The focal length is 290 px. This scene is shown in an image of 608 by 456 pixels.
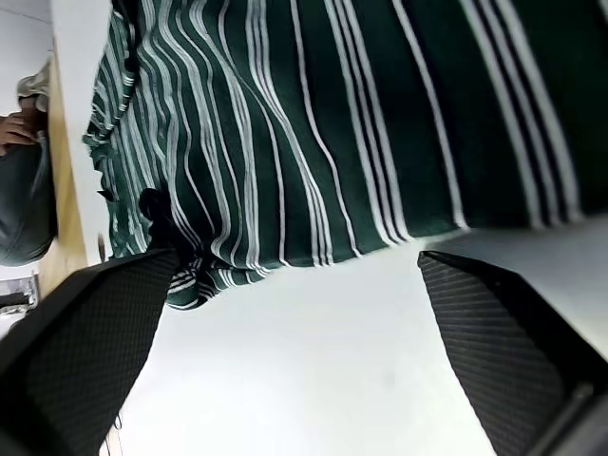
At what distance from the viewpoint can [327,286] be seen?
0.129 m

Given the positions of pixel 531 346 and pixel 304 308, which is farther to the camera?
pixel 304 308

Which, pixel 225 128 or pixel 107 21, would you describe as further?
pixel 107 21

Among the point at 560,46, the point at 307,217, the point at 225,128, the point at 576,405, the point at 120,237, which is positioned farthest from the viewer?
the point at 120,237

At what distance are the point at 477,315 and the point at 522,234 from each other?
0.034 meters

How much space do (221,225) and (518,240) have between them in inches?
5.76

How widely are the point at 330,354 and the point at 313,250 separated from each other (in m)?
0.050

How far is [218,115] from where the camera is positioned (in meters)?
0.163

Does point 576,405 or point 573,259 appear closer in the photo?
point 576,405

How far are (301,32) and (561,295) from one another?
0.120 meters

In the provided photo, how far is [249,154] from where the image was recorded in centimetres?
14.6

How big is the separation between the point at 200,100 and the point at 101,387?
0.536ft

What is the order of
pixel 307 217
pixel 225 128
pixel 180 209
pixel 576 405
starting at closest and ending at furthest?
pixel 576 405, pixel 307 217, pixel 225 128, pixel 180 209

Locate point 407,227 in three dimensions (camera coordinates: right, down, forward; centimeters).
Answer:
(3.5, -0.5, 9.6)

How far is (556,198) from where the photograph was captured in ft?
0.260

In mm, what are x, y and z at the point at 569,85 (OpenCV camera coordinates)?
(69, -41, 74)

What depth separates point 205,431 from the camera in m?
0.230

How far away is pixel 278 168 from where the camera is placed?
13.1cm

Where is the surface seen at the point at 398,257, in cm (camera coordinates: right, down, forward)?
(3.4, 0.5, 10.4)

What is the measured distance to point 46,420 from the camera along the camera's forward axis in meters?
0.048

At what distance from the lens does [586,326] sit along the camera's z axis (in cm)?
7.8

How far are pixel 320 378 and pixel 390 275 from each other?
0.068 metres

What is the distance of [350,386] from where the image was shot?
128 mm
